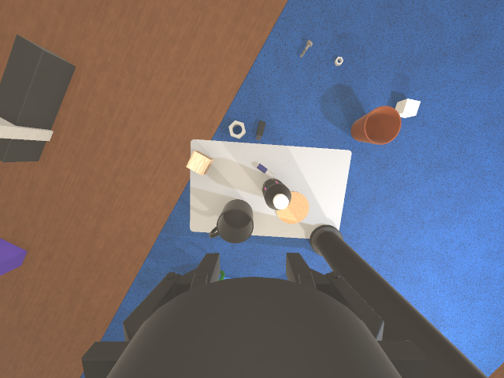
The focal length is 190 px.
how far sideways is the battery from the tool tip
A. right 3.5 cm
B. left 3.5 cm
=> A
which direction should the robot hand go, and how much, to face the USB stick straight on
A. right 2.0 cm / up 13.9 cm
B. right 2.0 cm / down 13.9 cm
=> A
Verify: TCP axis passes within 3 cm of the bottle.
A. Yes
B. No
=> B
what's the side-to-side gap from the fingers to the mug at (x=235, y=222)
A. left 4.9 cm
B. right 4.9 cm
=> A
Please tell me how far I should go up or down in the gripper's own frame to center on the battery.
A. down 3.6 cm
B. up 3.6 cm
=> B
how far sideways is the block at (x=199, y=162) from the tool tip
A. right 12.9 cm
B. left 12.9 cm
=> B
